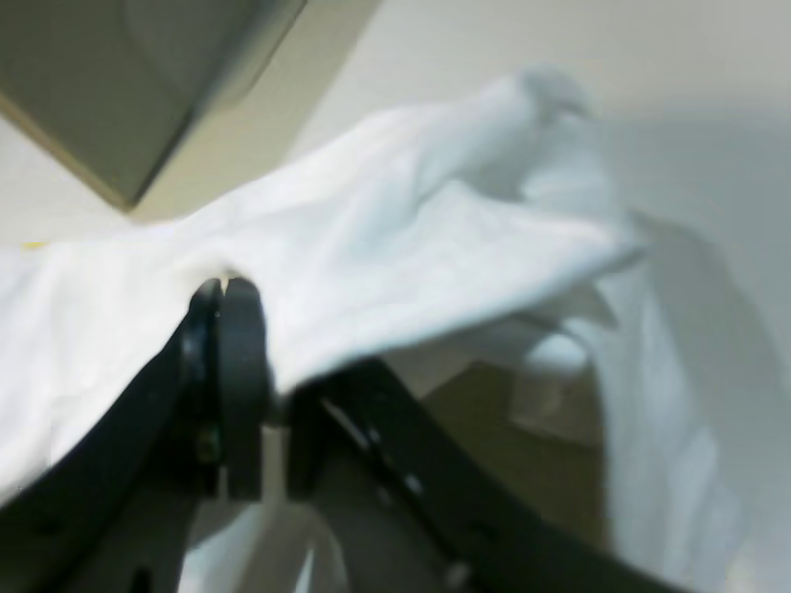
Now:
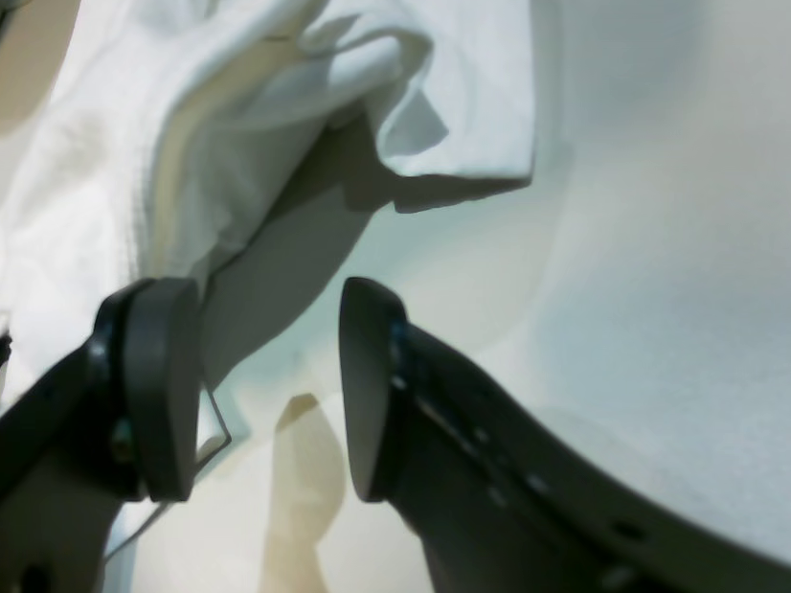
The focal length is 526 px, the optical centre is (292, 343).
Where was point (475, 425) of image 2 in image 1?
on the gripper
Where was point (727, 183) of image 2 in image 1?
out of view
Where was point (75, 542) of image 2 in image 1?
on the gripper
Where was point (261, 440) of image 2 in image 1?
out of view
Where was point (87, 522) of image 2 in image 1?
on the gripper
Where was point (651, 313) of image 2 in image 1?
out of view
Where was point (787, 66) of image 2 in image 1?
out of view
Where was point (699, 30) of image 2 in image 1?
out of view
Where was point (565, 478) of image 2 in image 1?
on the gripper
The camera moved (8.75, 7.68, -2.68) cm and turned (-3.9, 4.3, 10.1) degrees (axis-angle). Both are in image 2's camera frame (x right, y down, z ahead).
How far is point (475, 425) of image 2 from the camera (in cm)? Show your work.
In image 1: it moves with the camera, so can't triangulate
Depth ≈ 7.0 cm
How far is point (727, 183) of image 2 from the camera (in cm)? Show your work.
In image 1: out of view, so can't triangulate
Depth ≈ 13.1 cm
